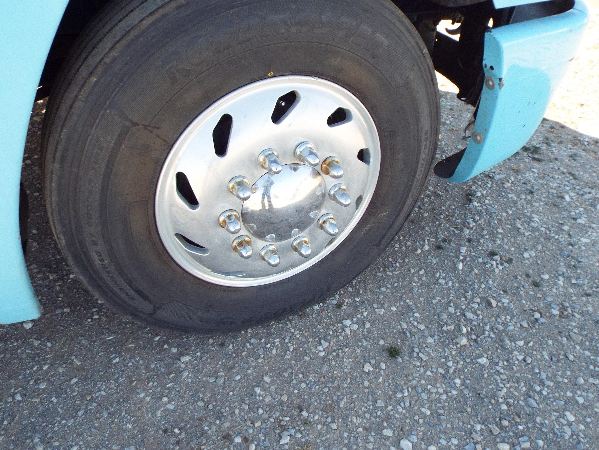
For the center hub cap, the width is 0.22 m.
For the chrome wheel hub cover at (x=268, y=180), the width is 0.57 m.
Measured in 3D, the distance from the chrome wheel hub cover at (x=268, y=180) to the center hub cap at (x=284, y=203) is 0.08 m.
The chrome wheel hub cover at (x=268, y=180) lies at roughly 1.55 m from the camera.
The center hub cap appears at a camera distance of 1.60 m.
